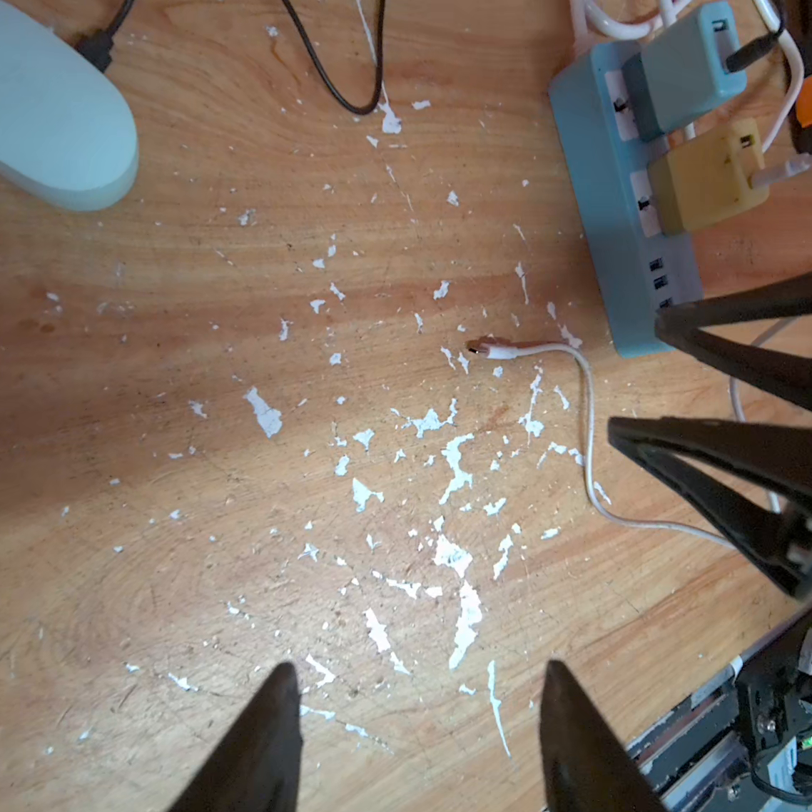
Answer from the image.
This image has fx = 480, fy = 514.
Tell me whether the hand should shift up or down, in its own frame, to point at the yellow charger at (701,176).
Go up.
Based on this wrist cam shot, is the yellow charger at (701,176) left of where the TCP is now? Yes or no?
no
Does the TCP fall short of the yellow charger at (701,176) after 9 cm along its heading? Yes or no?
yes
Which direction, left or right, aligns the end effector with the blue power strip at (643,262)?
Right, judging by the image.
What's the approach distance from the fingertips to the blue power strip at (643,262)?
20.9 cm.
